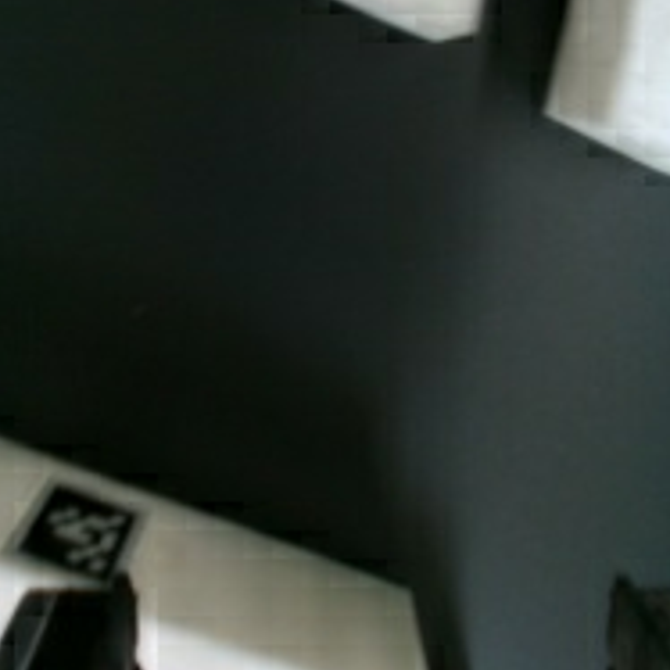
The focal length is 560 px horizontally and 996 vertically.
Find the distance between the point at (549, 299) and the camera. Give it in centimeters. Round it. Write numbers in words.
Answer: fourteen centimetres
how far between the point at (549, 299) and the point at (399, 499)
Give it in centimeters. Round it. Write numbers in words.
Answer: five centimetres
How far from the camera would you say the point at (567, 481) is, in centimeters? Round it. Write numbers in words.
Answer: fifteen centimetres
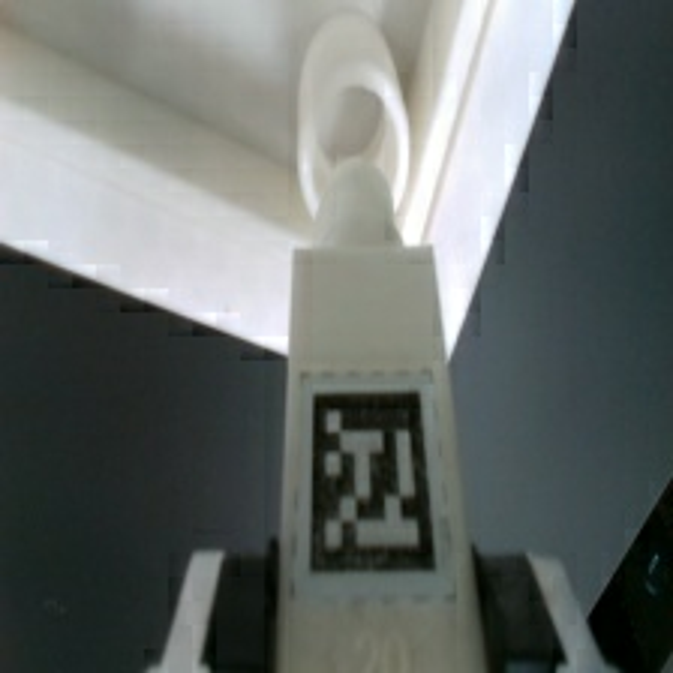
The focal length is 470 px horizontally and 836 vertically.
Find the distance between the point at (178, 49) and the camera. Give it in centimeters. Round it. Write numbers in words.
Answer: fifteen centimetres
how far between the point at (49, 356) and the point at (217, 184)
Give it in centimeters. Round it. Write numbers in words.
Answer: nine centimetres
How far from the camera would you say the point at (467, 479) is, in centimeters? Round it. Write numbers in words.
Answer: twenty-three centimetres
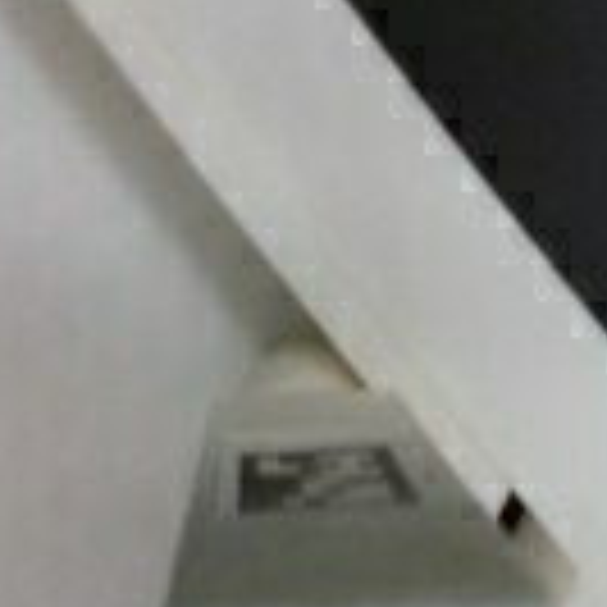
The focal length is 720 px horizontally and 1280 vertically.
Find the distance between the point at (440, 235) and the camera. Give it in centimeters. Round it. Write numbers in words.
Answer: twelve centimetres
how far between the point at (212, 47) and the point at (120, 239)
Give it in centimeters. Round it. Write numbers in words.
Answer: four centimetres
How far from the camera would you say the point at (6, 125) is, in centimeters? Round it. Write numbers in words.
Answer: fifteen centimetres
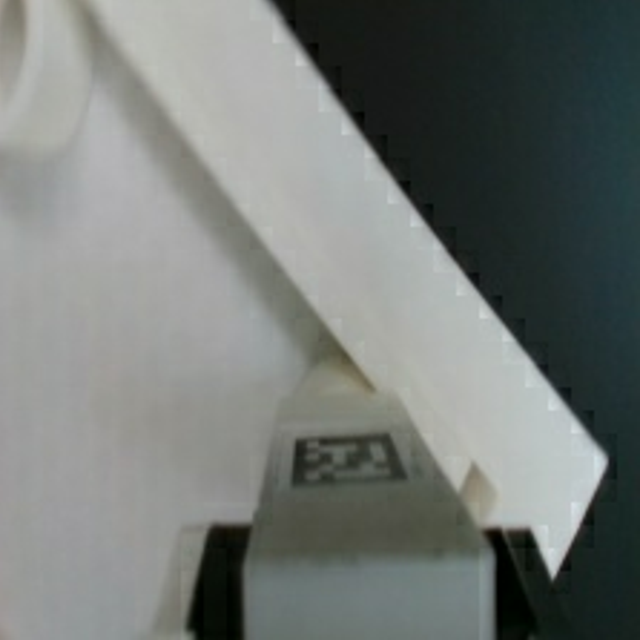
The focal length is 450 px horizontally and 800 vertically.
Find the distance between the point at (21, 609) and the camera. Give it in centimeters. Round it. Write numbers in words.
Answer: sixteen centimetres
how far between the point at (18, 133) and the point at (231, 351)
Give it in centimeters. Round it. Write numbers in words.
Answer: seven centimetres
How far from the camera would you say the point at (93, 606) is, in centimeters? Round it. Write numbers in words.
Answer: sixteen centimetres
